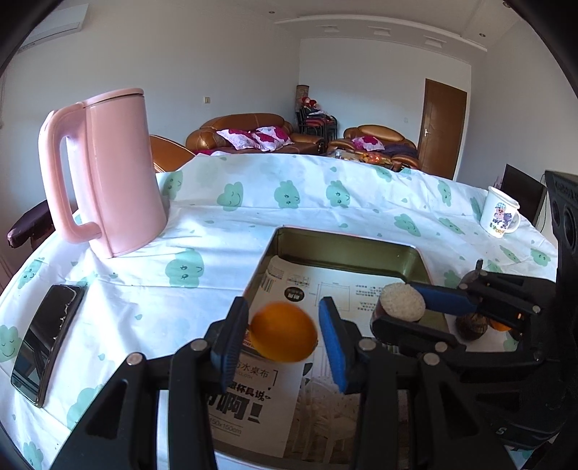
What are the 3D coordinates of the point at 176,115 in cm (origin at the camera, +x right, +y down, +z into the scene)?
(-121.5, -151.0, 198.9)

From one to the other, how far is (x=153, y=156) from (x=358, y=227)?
1.12m

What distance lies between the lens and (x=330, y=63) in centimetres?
321.2

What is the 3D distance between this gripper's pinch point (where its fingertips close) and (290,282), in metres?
0.08

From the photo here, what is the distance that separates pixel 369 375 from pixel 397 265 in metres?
0.18

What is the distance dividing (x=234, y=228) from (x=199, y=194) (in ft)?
0.42

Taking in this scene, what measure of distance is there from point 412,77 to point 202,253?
468.6 centimetres

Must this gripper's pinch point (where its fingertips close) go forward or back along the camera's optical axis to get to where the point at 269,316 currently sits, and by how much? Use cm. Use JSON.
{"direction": "back", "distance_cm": 2.9}

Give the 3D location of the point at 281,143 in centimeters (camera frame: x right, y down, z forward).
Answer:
(-1.7, -138.6, 272.9)

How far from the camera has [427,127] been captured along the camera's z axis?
3027 mm

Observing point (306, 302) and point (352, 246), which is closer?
point (306, 302)

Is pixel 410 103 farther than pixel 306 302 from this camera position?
Yes

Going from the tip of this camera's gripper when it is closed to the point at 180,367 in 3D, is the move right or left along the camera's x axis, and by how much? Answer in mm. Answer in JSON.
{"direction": "left", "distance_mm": 35}

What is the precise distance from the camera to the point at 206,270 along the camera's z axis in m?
0.22

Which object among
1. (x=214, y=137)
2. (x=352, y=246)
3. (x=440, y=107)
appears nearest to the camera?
(x=352, y=246)

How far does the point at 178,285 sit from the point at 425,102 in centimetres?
466.8

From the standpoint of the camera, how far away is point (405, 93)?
2883 millimetres

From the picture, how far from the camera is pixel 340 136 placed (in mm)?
3889

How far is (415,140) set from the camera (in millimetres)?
3266

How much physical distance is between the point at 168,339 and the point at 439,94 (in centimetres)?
481.3

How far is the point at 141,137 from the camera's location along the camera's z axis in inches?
8.48

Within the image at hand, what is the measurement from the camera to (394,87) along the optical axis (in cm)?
293.4

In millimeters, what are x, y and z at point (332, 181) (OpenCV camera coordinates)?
(91, -121, 385)

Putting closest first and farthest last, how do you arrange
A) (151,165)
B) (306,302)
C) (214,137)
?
(306,302) < (151,165) < (214,137)

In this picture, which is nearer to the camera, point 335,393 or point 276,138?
point 335,393

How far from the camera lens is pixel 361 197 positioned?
38.6 centimetres

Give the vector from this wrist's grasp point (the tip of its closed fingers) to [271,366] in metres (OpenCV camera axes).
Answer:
(-0.008, 0.050, 0.011)
